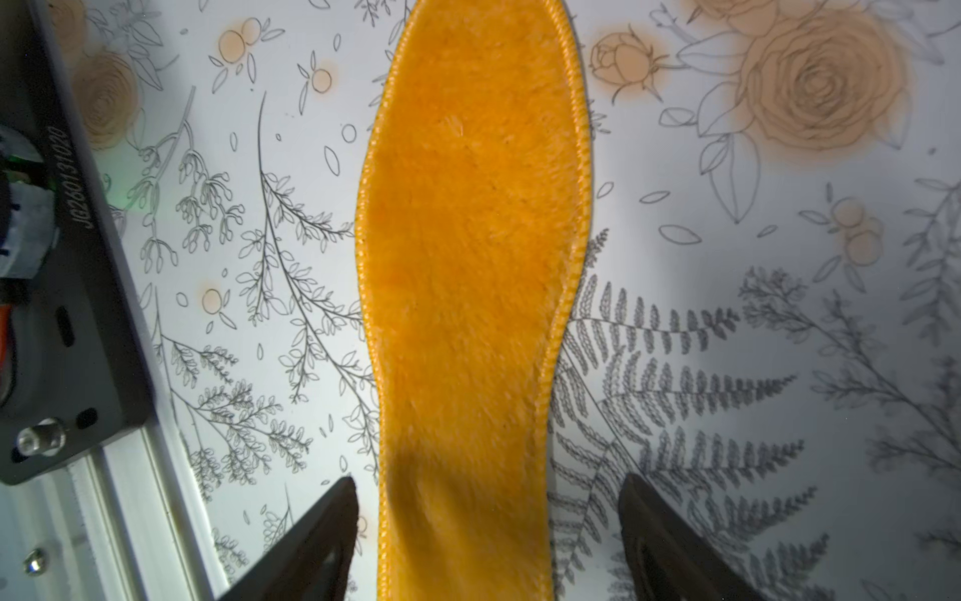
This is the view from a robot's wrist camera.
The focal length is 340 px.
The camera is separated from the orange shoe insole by 10.7 cm.
